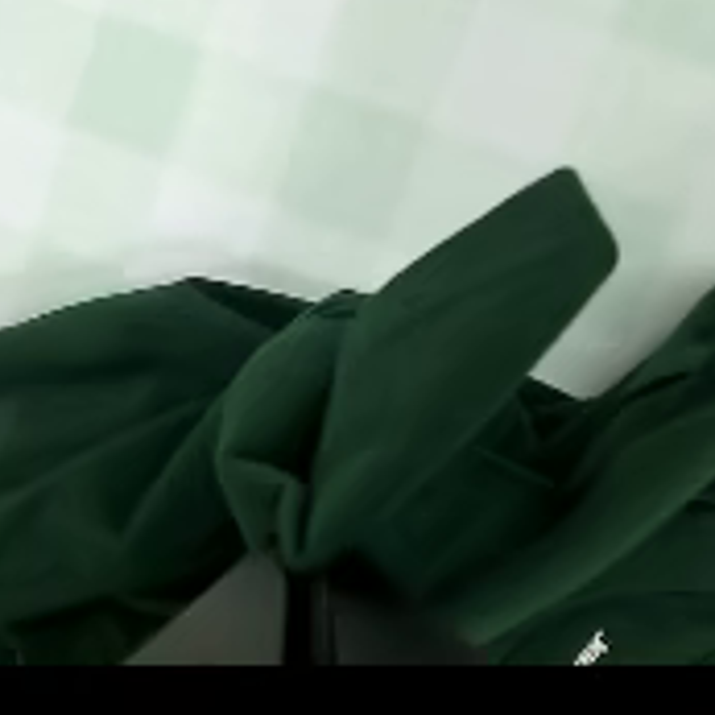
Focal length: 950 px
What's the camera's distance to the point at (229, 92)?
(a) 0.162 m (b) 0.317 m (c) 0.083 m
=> (b)
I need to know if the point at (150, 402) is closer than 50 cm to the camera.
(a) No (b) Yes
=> (b)
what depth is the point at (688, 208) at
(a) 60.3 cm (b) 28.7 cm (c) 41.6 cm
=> (b)
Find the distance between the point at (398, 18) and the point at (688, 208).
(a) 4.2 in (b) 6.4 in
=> (a)
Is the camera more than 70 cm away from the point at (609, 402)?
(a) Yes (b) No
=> (b)
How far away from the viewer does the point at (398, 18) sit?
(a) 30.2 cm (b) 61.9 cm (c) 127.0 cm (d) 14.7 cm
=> (a)
